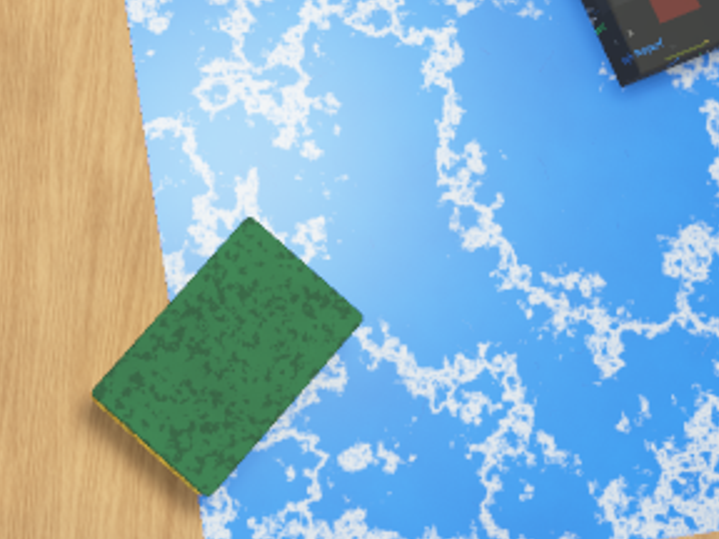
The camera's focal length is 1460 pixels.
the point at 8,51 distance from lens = 28.0 inches.
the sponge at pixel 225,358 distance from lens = 26.6 inches.
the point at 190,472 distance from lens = 26.2 inches.
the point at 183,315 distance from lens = 26.6 inches.
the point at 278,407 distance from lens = 26.7 inches.
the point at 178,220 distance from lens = 28.2 inches.
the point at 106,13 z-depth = 28.5 inches.
